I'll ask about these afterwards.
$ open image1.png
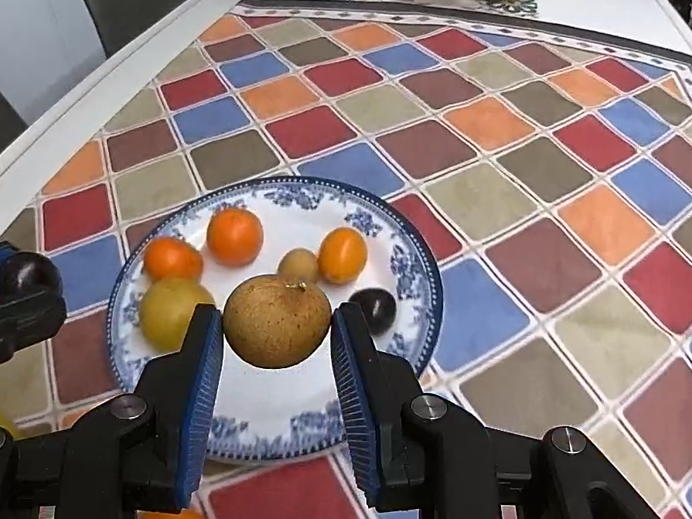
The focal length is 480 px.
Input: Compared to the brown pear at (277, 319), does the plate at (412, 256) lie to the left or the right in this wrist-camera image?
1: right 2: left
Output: 1: right
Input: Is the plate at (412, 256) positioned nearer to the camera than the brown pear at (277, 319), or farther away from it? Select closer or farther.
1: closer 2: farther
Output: 2: farther
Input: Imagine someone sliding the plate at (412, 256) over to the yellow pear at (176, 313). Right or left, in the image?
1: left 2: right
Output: 1: left
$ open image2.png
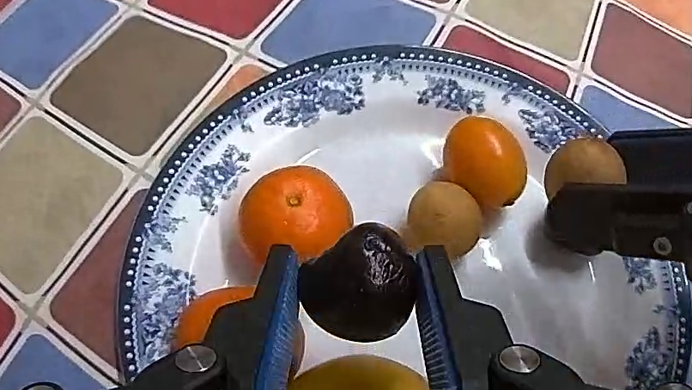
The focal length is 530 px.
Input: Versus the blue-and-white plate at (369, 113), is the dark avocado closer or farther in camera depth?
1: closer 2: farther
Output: 1: closer
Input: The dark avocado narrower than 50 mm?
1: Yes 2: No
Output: 1: Yes
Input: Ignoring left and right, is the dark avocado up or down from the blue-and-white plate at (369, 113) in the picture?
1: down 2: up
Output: 1: down
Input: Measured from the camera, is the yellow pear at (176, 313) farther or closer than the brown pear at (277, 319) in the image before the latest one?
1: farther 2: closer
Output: 1: farther
